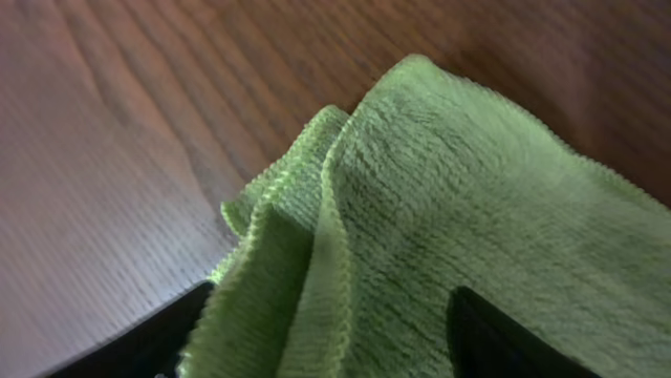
With a tolerance of 1.9cm, is the gripper pointed at the cloth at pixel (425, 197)? Yes or no? -> no
find the forward offset of the cloth from the fingertips along the gripper's pointing direction
(Unit: centimeters) Answer in a sentence. -> That'd be 3.2cm.
